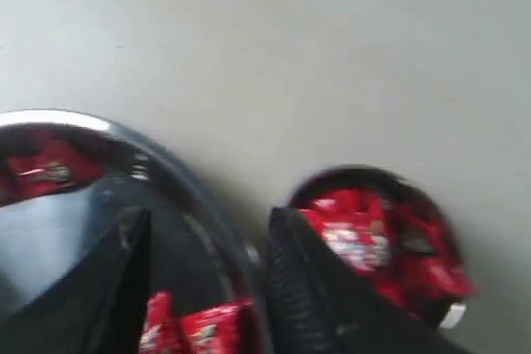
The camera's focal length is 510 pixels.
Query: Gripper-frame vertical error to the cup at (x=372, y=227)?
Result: 3.2 centimeters down
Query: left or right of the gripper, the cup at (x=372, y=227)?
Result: Right
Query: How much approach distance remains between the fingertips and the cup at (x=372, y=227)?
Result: About 5.6 centimeters
